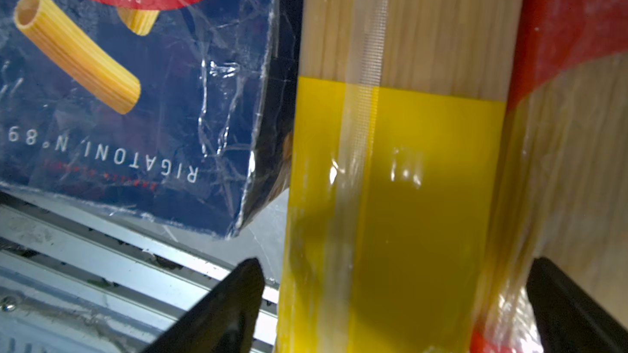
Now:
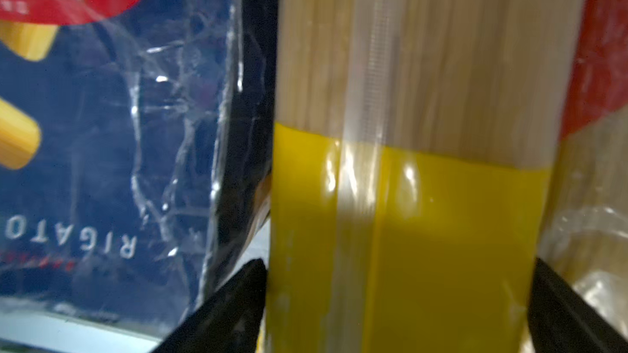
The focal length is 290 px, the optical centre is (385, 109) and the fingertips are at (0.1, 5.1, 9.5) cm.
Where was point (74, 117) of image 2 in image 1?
[163, 77]
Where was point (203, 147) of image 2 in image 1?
[249, 98]
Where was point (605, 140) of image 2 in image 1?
[562, 95]
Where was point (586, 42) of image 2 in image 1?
[540, 14]
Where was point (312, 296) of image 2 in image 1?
[321, 206]
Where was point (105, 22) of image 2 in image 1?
[189, 7]
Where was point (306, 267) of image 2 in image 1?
[317, 183]
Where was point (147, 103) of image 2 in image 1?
[212, 65]
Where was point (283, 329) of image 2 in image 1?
[299, 235]
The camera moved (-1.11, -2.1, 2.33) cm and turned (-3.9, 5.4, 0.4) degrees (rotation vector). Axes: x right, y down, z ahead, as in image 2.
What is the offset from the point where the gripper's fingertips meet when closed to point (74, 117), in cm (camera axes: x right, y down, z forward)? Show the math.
In image 1: (163, 77)
Lens distortion: small
Without the rotation = (163, 77) rotated by (3.9, -5.4, -0.4) degrees = (113, 55)
Disparity in y = 55 - 117 = -62 px
Pixels from centre = 55 - 109 = -54 px
Depth = (focal length × move down - pixels from centre × move ahead) / disparity = (290 × (-2.1) - (-54) × 2.33) / (-62) = (-609 - (-125.82)) / (-62) = -483.18 / (-62) = 7.8 cm
Right of the camera = (x - centre x) × depth / focal length = (74 - 385) × 7.8 / 290 = -8.4 cm
Down from the camera = (y - centre y) × depth / focal length = (117 - 109) × 7.8 / 290 = 0.2 cm
From the fingertips = (right, down, depth) - fingertips = (-8.4, 0.2, 7.8) - (0.1, 5.1, 9.5) = (-8.5, -4.9, -1.7) cm
Would the fingertips close on that exact spot? no
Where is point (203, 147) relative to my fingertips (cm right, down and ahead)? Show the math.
In image 1: (249, 98)
Lens distortion: small
Without the rotation = (249, 98) rotated by (3.9, -5.4, -0.4) degrees = (213, 78)
Disparity in y = 78 - 147 = -69 px
Pixels from centre = 78 - 109 = -31 px
Depth = (focal length × move down - pixels from centre × move ahead) / disparity = (290 × (-2.1) - (-31) × 2.33) / (-69) = (-609 - (-72.23)) / (-69) = -536.77 / (-69) = 7.8 cm
Right of the camera = (x - centre x) × depth / focal length = (203 - 385) × 7.8 / 290 = -4.9 cm
Down from the camera = (y - centre y) × depth / focal length = (147 - 109) × 7.8 / 290 = 1.0 cm
From the fingertips = (right, down, depth) - fingertips = (-4.9, 1.0, 7.8) - (0.1, 5.1, 9.5) = (-5.0, -4.1, -1.7) cm
Would the fingertips close on that exact spot? no
